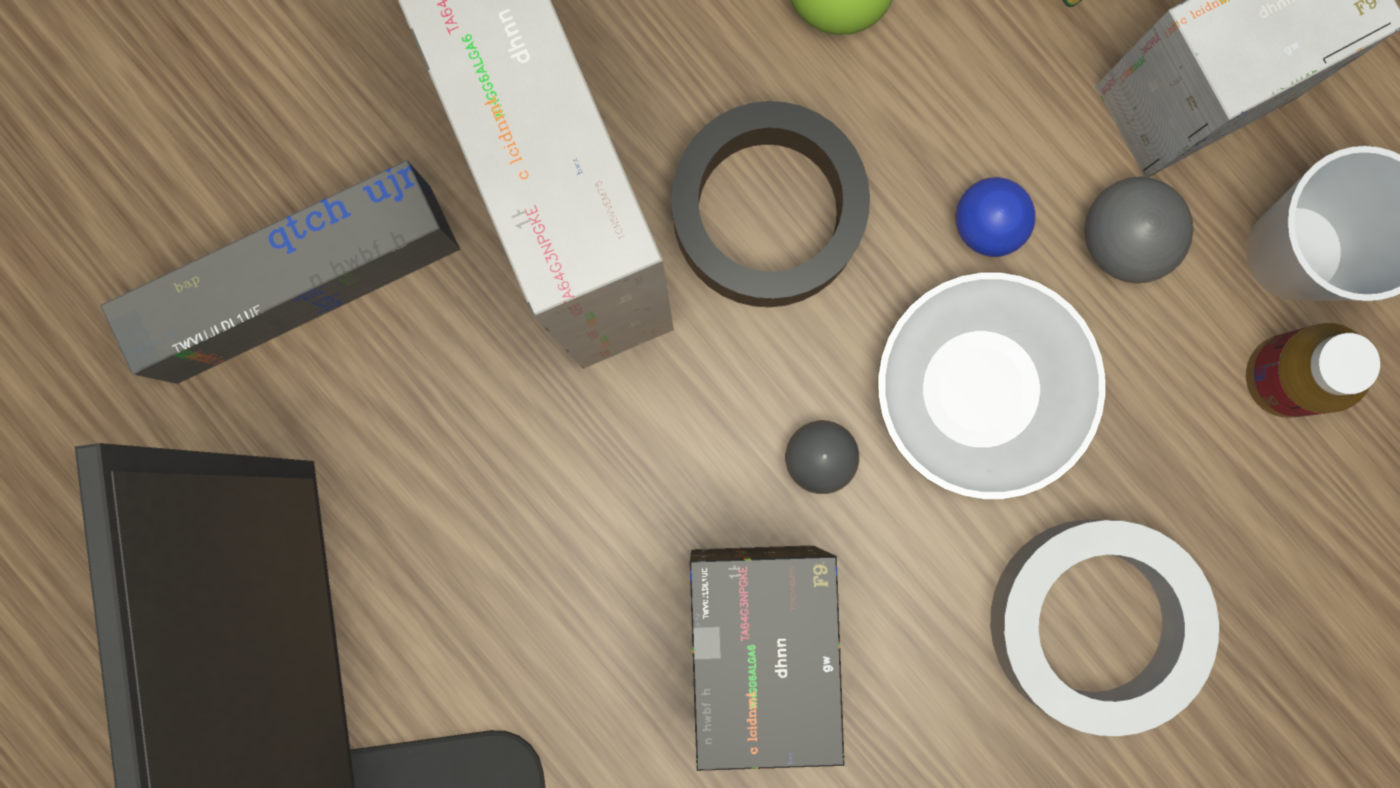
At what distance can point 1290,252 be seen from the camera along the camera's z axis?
3.000ft

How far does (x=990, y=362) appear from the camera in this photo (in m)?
1.008

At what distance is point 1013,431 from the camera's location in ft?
3.300

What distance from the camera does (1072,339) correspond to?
0.986 m

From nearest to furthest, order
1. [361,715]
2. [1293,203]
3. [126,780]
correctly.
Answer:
[126,780], [1293,203], [361,715]

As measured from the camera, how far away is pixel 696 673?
0.833m

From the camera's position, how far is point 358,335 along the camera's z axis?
101.3 centimetres

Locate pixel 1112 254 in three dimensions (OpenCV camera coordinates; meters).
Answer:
(0.217, -0.073, 0.971)

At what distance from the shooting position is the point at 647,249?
0.710 metres

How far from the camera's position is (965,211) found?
98.3cm

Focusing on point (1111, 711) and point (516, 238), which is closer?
point (516, 238)

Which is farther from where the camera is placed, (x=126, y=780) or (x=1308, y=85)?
(x=1308, y=85)

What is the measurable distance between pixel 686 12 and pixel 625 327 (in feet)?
0.732

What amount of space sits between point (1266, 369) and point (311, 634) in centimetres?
50.9

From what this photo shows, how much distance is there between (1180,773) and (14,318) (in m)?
0.682

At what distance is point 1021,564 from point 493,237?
0.335m

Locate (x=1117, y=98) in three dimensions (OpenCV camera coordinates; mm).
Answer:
(224, -159, 993)
